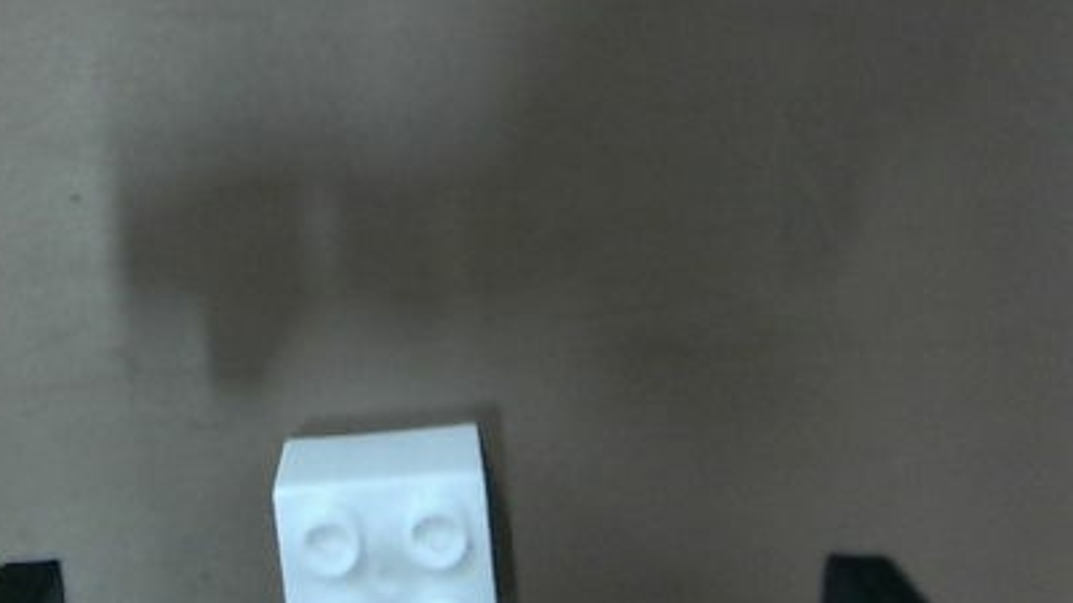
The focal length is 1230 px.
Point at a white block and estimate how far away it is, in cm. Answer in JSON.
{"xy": [380, 510], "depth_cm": 18.3}
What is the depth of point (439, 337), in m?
0.191
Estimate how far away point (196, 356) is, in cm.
19.4
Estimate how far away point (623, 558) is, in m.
0.196
